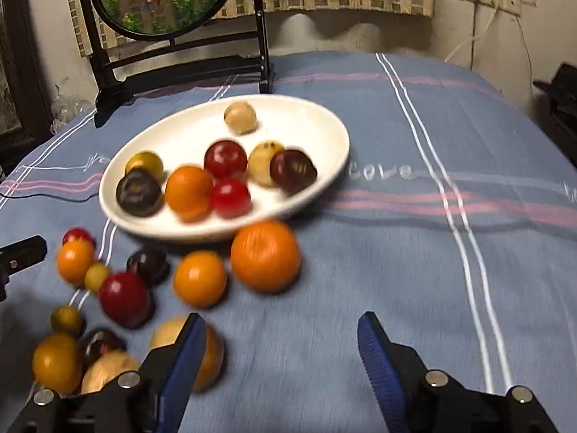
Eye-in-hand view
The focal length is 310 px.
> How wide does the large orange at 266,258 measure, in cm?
Approx. 4.5 cm
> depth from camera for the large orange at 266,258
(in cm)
Approx. 18.7 cm
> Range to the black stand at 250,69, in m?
Approx. 0.500 m
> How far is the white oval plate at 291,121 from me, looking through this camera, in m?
Approx. 0.348 m
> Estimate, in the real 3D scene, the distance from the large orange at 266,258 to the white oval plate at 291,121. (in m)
Approx. 0.222 m
